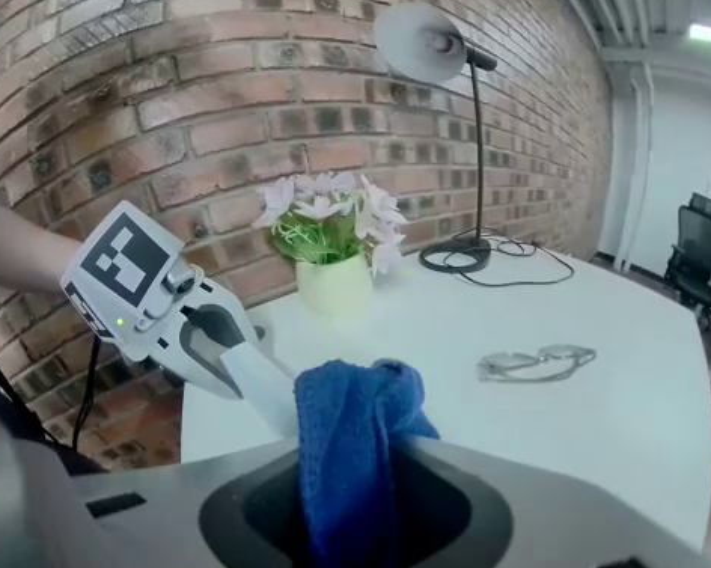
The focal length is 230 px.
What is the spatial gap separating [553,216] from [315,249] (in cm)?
132.0

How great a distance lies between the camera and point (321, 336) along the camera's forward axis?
28.8 cm

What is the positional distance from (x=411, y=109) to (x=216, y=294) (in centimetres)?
50.4

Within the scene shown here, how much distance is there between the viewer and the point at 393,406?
3.62 inches

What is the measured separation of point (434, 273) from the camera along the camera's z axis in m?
0.422

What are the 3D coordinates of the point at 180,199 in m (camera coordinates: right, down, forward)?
(-0.258, -0.132, 0.286)

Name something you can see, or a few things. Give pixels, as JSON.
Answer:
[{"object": "brick wall", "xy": [184, 68]}]

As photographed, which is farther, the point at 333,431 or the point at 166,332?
the point at 166,332

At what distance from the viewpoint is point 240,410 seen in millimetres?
189

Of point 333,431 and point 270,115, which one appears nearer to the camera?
point 333,431

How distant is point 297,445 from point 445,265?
0.403m

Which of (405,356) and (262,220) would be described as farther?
(262,220)

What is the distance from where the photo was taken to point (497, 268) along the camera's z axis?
0.412 meters

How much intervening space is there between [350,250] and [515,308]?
255 millimetres

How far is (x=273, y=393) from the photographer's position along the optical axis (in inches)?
6.71

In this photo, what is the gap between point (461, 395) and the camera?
0.583ft

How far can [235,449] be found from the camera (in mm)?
150

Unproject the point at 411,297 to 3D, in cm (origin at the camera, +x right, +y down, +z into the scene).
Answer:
(8.9, 2.0, 34.9)
